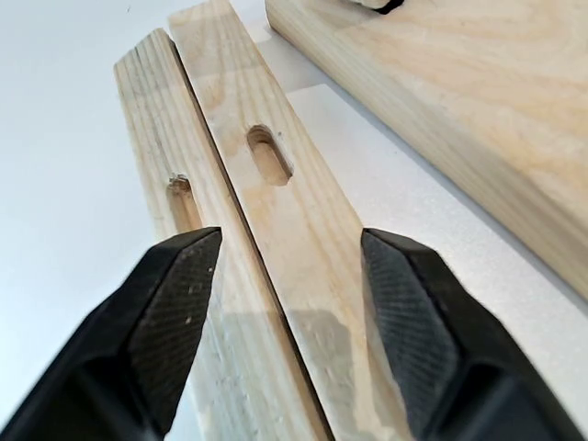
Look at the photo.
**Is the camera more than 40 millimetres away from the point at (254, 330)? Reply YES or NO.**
YES

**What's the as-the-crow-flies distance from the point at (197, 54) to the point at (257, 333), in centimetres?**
About 14.2 centimetres.

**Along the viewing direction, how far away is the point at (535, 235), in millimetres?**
95 millimetres or so.

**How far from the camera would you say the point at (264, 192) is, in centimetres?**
11.5 centimetres or so.

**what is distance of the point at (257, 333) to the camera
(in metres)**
Depth: 0.096 metres.

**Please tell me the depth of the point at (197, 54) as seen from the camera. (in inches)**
Maybe 5.8 inches.

